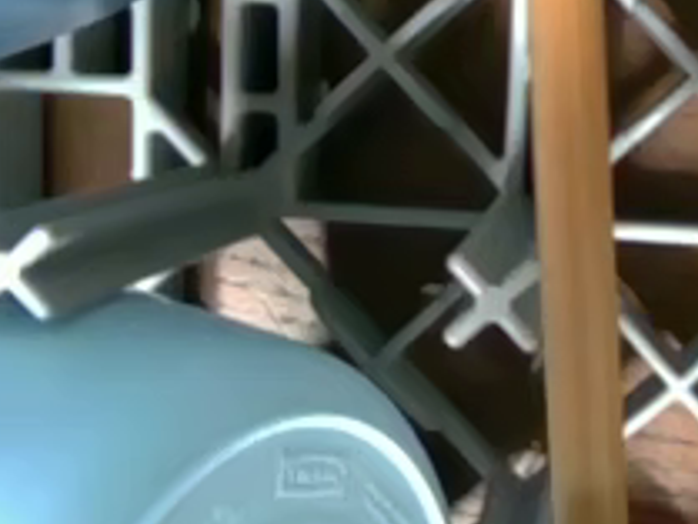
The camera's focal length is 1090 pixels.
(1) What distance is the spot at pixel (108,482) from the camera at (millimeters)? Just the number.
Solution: 122
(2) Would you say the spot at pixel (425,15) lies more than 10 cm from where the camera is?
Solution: yes
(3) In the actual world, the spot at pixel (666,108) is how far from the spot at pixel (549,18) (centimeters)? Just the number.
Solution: 9.2
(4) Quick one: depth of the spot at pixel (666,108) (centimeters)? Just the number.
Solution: 18.0
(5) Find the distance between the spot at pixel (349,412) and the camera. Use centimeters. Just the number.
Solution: 14.4
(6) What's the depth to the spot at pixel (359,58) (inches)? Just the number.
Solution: 7.7
